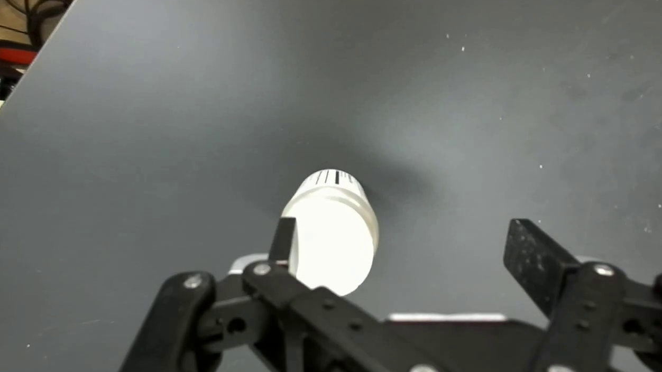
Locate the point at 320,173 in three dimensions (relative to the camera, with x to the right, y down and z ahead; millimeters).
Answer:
(-7, -8, 252)

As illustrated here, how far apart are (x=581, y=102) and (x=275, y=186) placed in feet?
0.703

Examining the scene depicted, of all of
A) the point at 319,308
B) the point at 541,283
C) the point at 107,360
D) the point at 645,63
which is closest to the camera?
the point at 319,308

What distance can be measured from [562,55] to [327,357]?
0.856ft

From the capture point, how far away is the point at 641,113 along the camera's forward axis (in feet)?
0.855

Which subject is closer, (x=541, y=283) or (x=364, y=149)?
(x=541, y=283)

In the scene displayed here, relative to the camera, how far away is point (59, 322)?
28.8 cm

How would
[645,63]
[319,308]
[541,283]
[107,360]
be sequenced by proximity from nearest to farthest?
[319,308]
[541,283]
[645,63]
[107,360]

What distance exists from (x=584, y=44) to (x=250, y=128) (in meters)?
0.227

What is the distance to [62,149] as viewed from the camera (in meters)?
0.268

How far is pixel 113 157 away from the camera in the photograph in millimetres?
268

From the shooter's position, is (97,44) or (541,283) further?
(97,44)

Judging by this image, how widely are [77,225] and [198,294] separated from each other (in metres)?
0.228

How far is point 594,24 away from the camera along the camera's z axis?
0.252m

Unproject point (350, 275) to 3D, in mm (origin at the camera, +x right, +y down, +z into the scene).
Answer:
(9, 39, 169)

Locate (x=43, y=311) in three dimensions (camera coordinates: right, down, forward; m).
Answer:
(-0.213, 0.093, 0.287)

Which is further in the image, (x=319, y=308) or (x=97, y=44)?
(x=97, y=44)

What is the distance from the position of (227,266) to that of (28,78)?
18.3 centimetres

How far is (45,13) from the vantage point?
3.263 feet

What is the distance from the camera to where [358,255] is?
0.168 meters

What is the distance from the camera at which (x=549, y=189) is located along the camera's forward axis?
0.269 m

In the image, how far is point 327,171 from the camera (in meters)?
0.252

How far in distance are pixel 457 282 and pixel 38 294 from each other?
1.003 feet
